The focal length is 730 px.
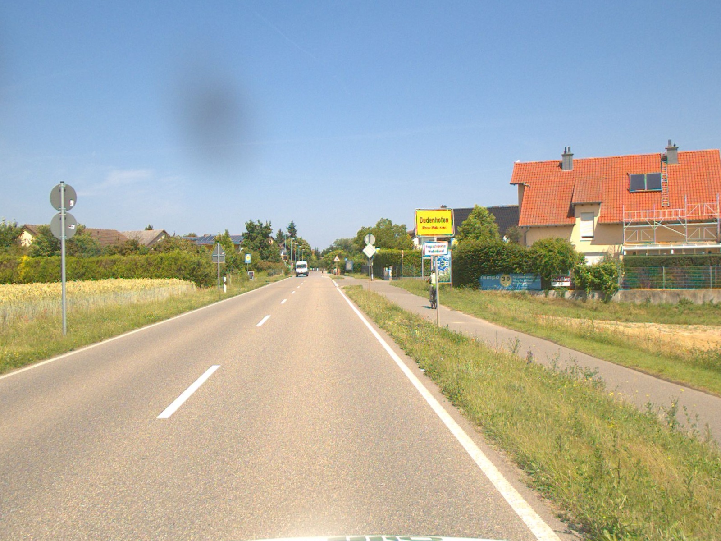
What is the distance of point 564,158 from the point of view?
5934cm

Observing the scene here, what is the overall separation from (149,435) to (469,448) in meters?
2.92

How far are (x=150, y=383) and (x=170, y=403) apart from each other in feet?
5.76

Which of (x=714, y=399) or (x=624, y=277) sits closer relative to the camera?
(x=714, y=399)

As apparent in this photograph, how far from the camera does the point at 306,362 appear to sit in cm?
1199

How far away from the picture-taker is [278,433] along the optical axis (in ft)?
22.3

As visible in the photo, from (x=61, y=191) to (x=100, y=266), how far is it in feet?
147

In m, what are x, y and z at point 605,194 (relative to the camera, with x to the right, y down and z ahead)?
(18.66, -5.56, 55.79)

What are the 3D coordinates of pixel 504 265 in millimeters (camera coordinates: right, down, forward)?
(9156, -273, 46447)

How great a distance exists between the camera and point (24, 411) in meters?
8.18

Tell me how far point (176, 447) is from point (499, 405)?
3299 mm

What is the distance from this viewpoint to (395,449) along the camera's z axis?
650cm

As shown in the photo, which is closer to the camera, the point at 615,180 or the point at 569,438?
the point at 569,438

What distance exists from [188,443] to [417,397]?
336cm

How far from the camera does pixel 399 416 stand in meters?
7.73

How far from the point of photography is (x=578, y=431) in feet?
22.1

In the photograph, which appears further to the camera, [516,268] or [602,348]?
[516,268]

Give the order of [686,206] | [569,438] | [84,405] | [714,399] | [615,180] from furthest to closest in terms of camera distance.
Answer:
[615,180] → [686,206] → [714,399] → [84,405] → [569,438]

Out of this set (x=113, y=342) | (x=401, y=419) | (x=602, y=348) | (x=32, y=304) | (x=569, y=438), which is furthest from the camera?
(x=32, y=304)

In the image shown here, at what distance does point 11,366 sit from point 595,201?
159ft

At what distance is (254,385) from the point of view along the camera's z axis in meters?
9.59

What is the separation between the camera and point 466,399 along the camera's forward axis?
843 cm

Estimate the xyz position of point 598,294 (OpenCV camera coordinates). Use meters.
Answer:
(14.61, 1.40, 44.92)
